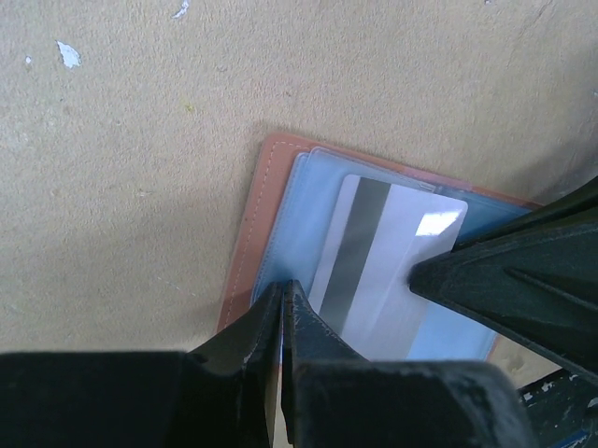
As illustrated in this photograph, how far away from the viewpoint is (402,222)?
0.152m

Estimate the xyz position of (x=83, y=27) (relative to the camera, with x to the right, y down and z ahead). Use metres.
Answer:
(-0.066, -0.060, 0.107)

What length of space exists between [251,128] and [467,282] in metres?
0.103

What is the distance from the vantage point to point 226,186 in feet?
0.444

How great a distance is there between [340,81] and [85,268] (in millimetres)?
116

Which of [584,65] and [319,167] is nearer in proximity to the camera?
[319,167]

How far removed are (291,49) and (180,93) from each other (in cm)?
4.1

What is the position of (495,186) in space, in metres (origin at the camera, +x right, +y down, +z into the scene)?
(0.093, -0.020, 0.174)

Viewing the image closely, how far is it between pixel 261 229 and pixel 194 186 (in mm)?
30

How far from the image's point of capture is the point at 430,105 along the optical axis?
15.0cm

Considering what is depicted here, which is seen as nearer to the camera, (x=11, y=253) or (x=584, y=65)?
(x=11, y=253)

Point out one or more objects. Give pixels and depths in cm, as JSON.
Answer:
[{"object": "silvery grey credit card", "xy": [397, 257], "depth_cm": 15.7}, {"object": "card holder", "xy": [245, 252], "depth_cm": 14.5}]

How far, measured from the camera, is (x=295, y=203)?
14.1cm

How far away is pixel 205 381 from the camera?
3.8 centimetres

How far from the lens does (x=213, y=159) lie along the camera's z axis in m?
0.131

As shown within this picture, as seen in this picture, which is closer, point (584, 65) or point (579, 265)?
point (579, 265)

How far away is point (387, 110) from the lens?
14.5cm

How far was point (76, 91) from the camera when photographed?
11.2cm
